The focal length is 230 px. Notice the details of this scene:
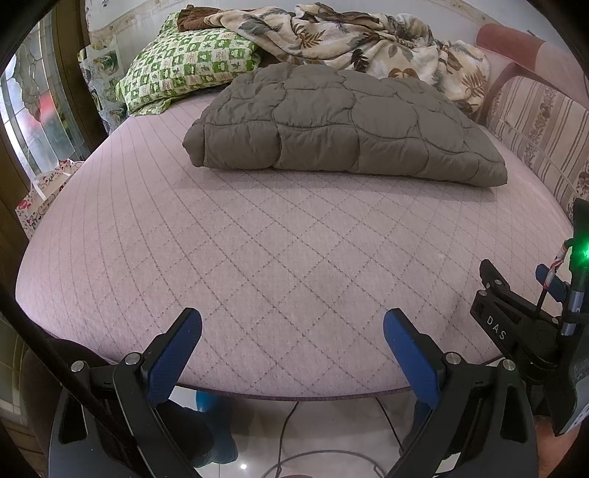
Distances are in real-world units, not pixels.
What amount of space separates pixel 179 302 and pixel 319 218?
0.568 feet

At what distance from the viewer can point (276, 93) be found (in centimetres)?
28.0

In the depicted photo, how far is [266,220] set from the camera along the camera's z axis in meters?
0.253

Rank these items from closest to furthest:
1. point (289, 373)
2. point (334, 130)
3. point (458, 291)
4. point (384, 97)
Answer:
point (289, 373) < point (458, 291) < point (334, 130) < point (384, 97)

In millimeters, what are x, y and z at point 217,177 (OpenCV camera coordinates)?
(-113, -101, 313)

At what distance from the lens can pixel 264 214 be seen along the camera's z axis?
26.1 cm

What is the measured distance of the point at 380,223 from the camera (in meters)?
0.248

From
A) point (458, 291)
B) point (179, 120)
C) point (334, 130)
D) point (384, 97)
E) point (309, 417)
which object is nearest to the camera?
point (458, 291)

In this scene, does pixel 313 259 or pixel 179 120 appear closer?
pixel 313 259

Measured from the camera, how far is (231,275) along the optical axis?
0.690ft

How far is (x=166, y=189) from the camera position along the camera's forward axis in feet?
0.977

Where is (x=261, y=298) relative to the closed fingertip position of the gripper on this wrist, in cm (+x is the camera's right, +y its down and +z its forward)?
(-2.8, 1.2, 6.7)

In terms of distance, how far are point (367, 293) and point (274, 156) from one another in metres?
0.198

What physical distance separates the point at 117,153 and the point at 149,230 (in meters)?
0.405

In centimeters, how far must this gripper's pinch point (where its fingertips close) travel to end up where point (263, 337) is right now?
6.7

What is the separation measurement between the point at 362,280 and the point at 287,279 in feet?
0.230

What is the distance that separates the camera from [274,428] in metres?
0.416

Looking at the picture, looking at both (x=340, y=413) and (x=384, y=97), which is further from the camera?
(x=340, y=413)

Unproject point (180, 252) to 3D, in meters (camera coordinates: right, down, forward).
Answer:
(-0.124, 0.007, 0.227)

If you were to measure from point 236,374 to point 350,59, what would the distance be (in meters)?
0.776

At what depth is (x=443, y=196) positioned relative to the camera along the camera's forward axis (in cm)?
28.4

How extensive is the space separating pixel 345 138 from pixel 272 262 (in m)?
0.171

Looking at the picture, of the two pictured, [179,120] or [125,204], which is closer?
[125,204]

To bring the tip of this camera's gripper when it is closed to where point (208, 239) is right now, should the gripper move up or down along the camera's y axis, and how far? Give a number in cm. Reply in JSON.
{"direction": "up", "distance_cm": 4.1}

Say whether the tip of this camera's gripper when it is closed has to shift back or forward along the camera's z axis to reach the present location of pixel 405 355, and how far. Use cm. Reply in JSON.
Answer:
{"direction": "back", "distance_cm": 4.9}

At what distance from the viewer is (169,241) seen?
236 mm

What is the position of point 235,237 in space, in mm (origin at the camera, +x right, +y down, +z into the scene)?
(-63, -9, 239)
